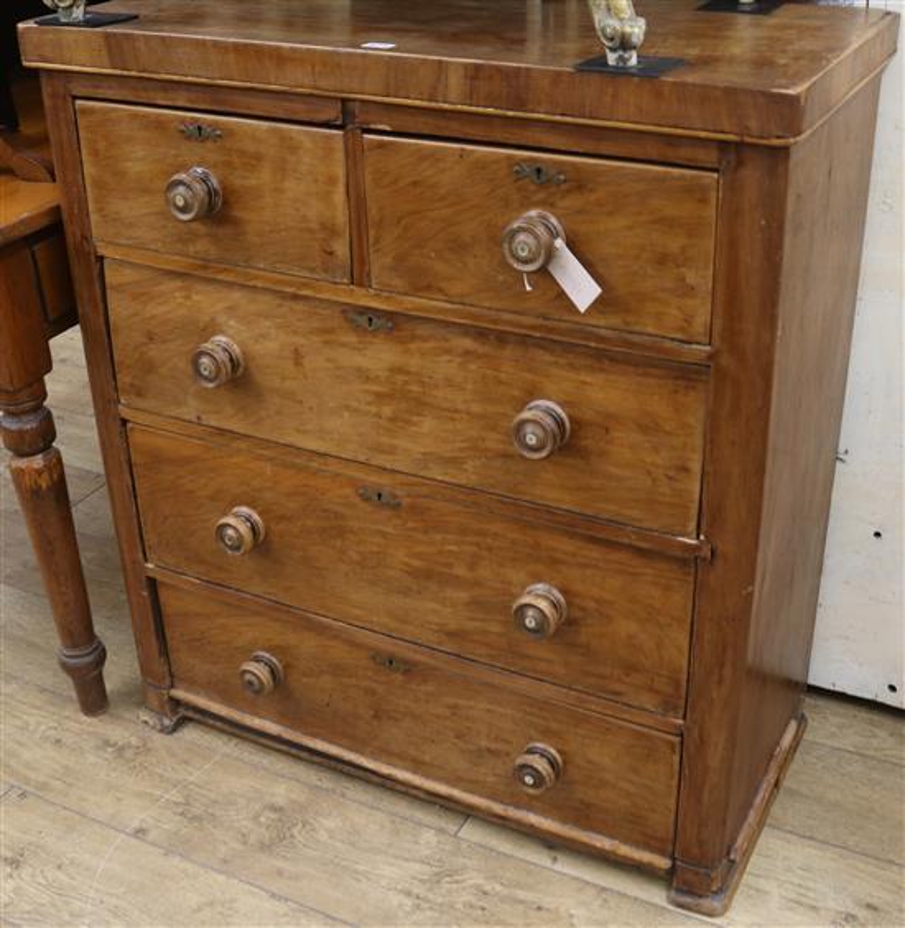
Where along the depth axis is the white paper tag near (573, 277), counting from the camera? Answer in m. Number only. 2.07
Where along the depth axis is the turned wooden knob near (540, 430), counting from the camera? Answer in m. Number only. 2.14
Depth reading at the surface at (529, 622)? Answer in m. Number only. 2.26
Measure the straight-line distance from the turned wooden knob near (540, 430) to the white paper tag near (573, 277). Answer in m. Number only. 0.17
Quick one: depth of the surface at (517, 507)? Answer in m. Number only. 2.24
